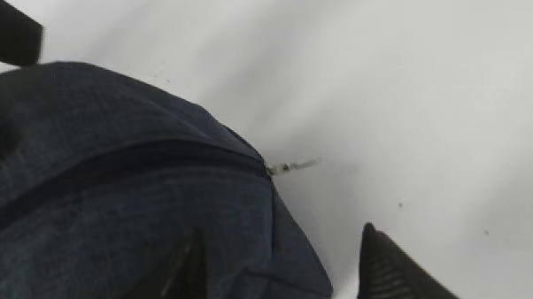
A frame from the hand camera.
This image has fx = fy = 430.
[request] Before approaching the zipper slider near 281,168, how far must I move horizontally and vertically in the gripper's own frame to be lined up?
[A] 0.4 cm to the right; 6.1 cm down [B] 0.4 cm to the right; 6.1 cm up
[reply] A
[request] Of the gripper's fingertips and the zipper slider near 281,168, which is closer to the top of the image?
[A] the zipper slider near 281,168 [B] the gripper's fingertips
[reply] A
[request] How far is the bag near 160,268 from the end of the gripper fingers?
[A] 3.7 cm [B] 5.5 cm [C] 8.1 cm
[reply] A
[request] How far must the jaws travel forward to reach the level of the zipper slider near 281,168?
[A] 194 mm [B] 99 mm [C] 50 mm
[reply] A
